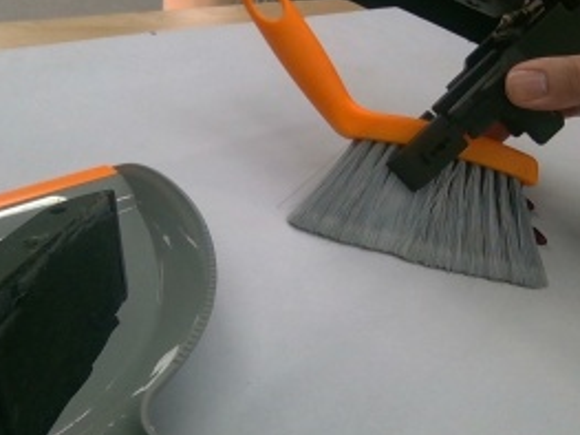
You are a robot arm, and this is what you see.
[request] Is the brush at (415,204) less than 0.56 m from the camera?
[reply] yes
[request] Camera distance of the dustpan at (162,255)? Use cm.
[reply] Looks like 22.3 cm.
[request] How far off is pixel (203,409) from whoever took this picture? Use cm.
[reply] About 17.7 cm.
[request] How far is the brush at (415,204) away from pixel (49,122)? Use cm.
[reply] About 22.6 cm apart.
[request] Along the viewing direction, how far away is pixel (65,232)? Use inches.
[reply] Looks like 2.9 in.
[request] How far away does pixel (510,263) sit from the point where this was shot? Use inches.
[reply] 10.3 in from the camera.
